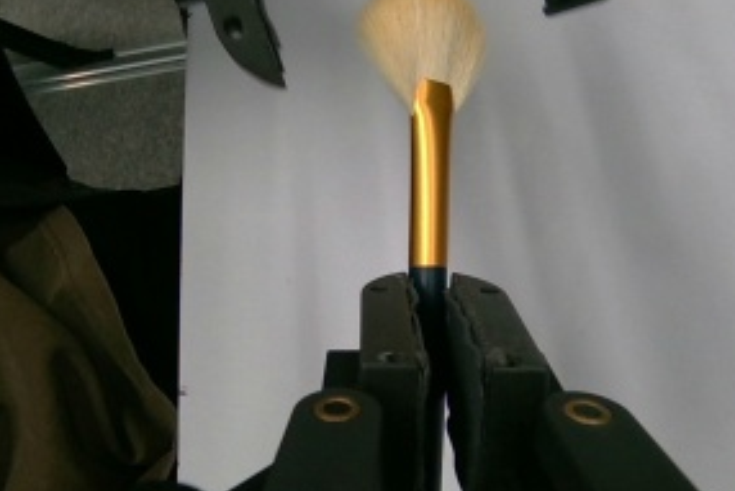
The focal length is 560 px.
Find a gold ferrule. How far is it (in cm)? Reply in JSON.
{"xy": [430, 116], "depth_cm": 8.8}
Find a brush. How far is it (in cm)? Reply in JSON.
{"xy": [422, 34], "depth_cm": 8.6}
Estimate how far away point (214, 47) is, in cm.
27.9
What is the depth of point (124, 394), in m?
0.304
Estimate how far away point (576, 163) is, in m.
0.228
